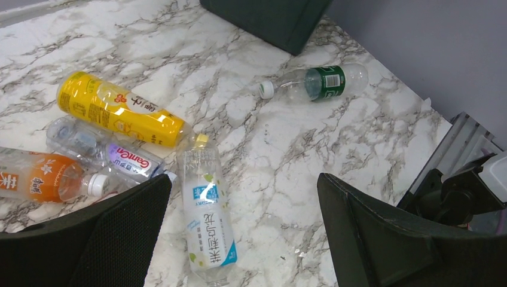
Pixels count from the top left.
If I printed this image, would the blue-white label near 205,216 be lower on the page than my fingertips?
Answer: Yes.
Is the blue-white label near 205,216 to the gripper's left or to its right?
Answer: Left.
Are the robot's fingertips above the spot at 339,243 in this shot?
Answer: Yes.
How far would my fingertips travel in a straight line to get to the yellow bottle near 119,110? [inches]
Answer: About 11.8 in.
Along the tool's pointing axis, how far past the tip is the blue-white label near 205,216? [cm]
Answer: About 6.5 cm.
